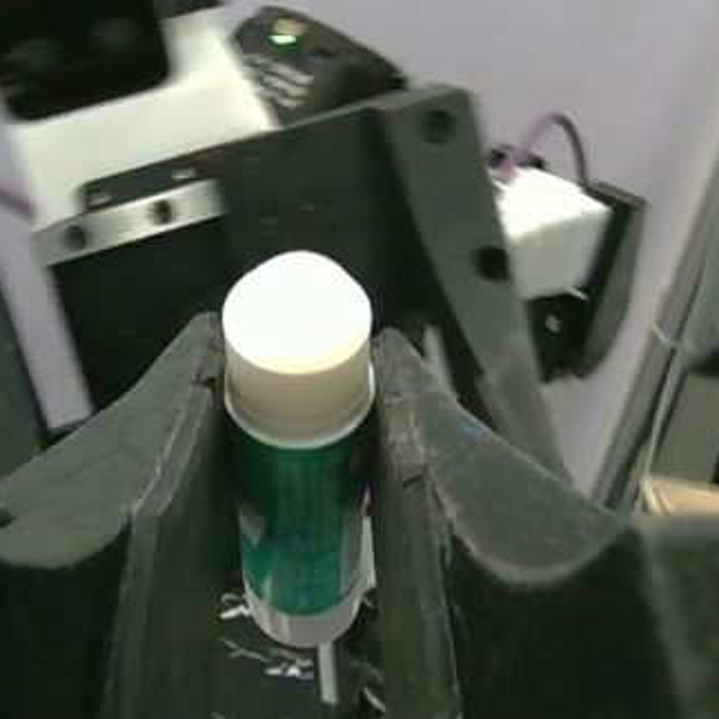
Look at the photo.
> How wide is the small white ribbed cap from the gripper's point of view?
Around 0.016 metres.
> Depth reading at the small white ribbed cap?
Around 0.111 metres.
